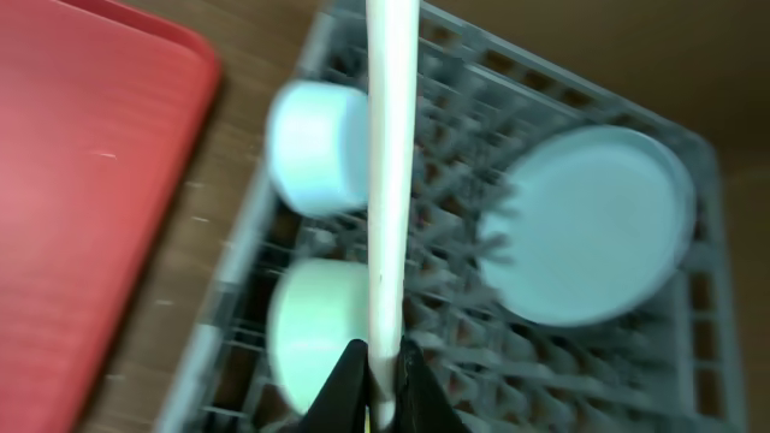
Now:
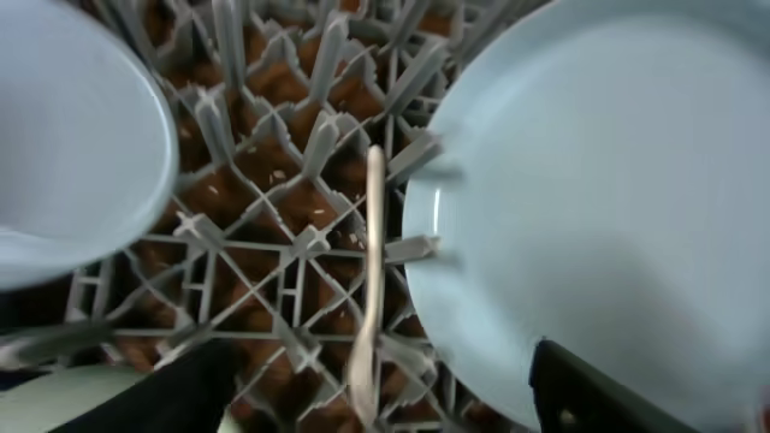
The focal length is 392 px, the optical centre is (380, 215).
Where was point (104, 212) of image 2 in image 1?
[367, 187]
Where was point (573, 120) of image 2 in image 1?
[585, 190]
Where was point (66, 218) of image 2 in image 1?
[360, 185]
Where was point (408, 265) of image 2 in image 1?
[482, 259]
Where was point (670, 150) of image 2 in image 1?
[629, 205]
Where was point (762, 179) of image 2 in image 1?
[662, 217]
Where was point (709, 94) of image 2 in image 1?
[646, 182]
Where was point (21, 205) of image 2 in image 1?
[353, 174]
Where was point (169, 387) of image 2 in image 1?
on the gripper
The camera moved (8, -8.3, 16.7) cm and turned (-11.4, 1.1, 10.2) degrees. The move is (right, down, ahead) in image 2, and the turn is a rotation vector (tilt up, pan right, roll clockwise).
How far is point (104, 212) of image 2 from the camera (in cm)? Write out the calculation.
In image 1: (367, 187)
Lens distortion: small
With the camera's turn undone = (367, 187) rotated by (11.4, -1.1, -10.2) degrees = (347, 110)
Shift in x = 347 - 104 = 243 px
Pixels from centre = 347 - 380 = -33 px
Depth = (focal length * move right - pixels from centre * move ahead) / shift = (392 * 8 - (-33) * 16.7) / 243 = (3136 - (-551.1)) / 243 = 3687.1 / 243 = 15.2 cm
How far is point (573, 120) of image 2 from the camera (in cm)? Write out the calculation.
In image 1: (585, 190)
Lens distortion: small
With the camera's turn undone = (585, 190) rotated by (11.4, -1.1, -10.2) degrees = (569, 74)
Shift in y = 74 - 120 = -46 px
Pixels from centre = 74 - 215 = -141 px
Depth = (focal length * move down - pixels from centre * move ahead) / shift = (392 * (-8.3) - (-141) * 16.7) / (-46) = (-3253.6 - (-2354.7)) / (-46) = -898.9 / (-46) = 19.5 cm
